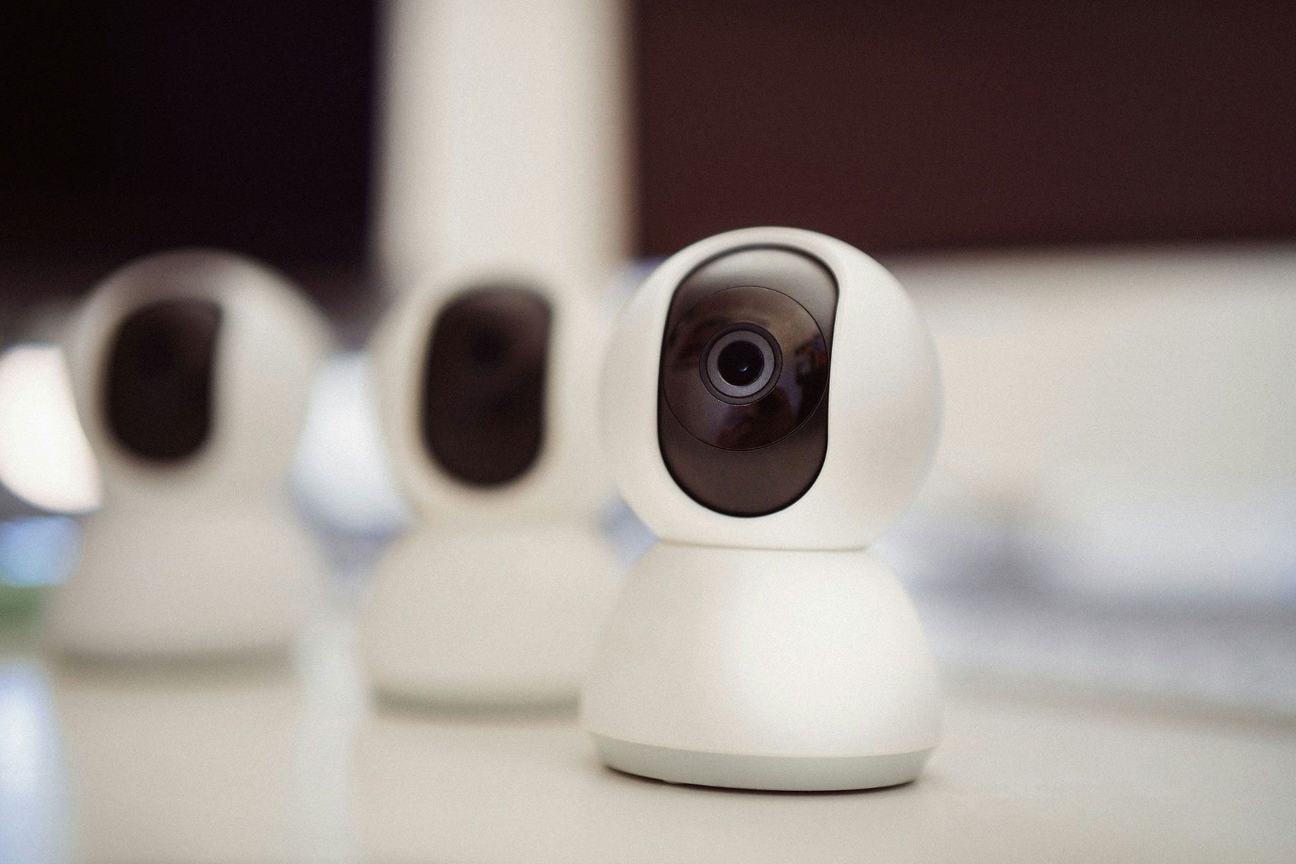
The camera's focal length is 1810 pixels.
**Question:** How far does the white cylindrical base @ 763,672 extend at its longest? In centimetres, please. A rough figure will do.
**Answer:** About 7 centimeters.

**Question:** How wide does the hand have to open to take the dark lens cover @ 486,383? In centimetres, please. A rough figure will do.
**Answer:** Best guess: 3 centimeters.

**Question:** Exceeds 20 centimeters in width: the camera dome head @ 769,394?
**Answer:** no

